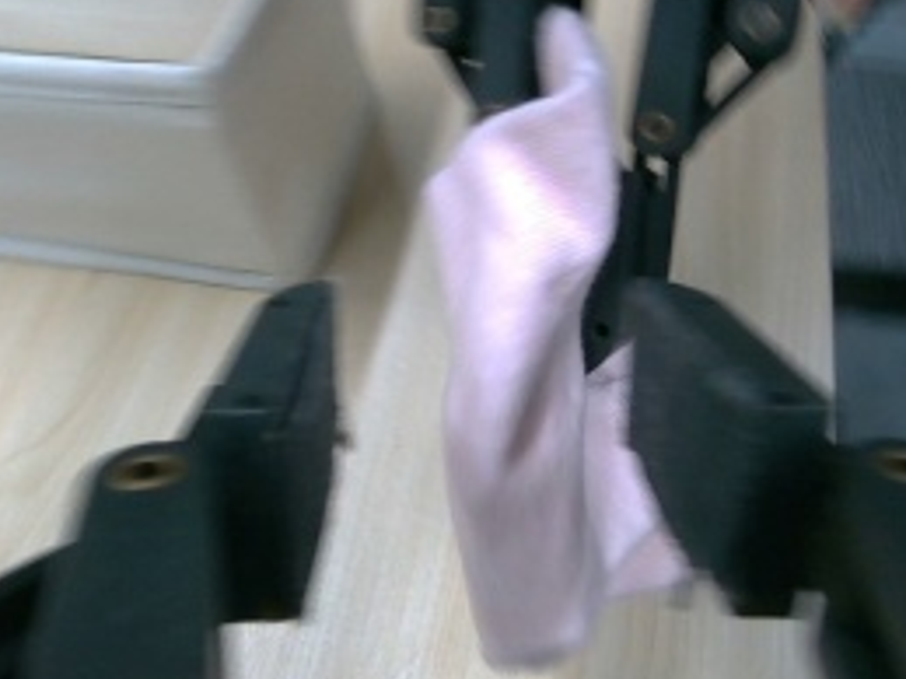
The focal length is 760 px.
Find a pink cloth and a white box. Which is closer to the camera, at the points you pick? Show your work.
Pink cloth: pixel (564, 540), depth: about 12.8 cm
White box: pixel (22, 61), depth: about 19.5 cm
Depths: 12.8 < 19.5
Closer to the camera: pink cloth
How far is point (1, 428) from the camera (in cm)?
25.3
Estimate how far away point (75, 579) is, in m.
0.056
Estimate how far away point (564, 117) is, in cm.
11.8
